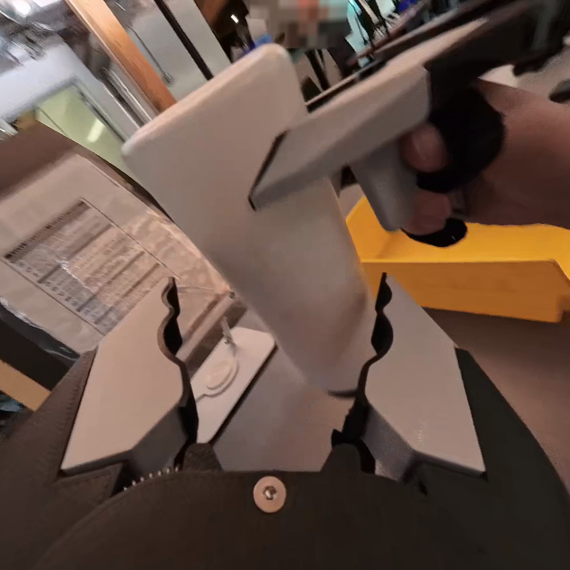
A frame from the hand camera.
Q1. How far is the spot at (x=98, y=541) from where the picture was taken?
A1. Looks like 42 millimetres.

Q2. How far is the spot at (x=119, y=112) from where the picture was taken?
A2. Looks like 3604 millimetres.

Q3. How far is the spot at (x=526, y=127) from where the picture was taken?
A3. Looks like 135 millimetres.

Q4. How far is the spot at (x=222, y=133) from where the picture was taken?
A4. Looks like 92 millimetres.

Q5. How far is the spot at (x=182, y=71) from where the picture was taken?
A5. Looks like 4708 millimetres.

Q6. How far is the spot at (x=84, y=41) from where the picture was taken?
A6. Looks like 3424 millimetres.

